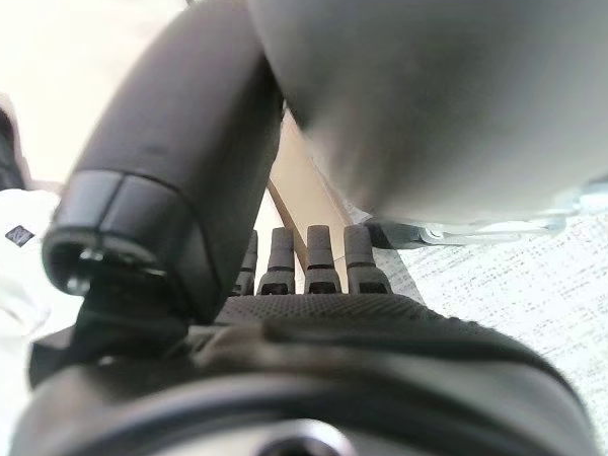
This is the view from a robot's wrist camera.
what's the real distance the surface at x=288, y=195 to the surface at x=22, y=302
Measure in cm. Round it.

~30 cm

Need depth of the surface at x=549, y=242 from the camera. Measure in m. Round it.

~0.53 m

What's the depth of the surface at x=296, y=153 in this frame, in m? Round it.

~0.46 m

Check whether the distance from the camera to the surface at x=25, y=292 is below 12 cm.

No

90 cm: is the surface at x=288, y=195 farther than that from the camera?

No

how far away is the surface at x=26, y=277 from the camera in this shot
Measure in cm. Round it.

~24 cm

